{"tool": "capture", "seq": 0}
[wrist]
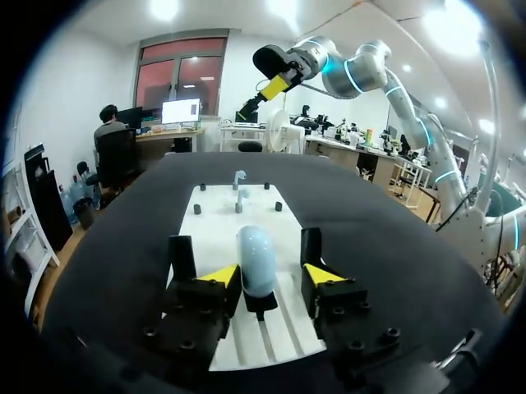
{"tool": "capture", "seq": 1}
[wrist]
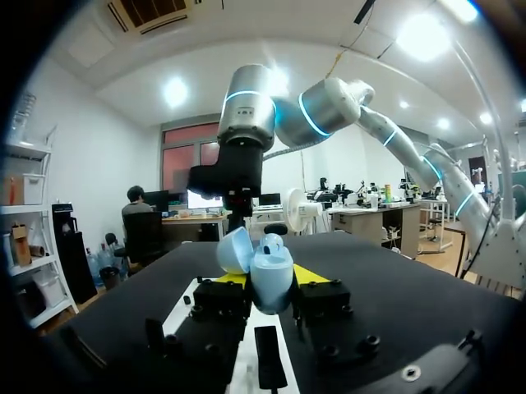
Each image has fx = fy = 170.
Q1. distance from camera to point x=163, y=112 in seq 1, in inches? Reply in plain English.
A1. Point x=163, y=112 in seq 1 has a depth from the camera of 88.7 inches.

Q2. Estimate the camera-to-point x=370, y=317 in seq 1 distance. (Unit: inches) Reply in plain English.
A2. The depth of point x=370, y=317 in seq 1 is 6.3 inches.

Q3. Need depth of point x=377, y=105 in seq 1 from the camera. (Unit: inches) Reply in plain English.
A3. Point x=377, y=105 in seq 1 lies at roughly 92.0 inches from the camera.

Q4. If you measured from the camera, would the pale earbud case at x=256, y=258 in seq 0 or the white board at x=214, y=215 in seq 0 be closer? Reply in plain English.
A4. Of the pale earbud case at x=256, y=258 in seq 0 and the white board at x=214, y=215 in seq 0, the shallower in depth is the pale earbud case.

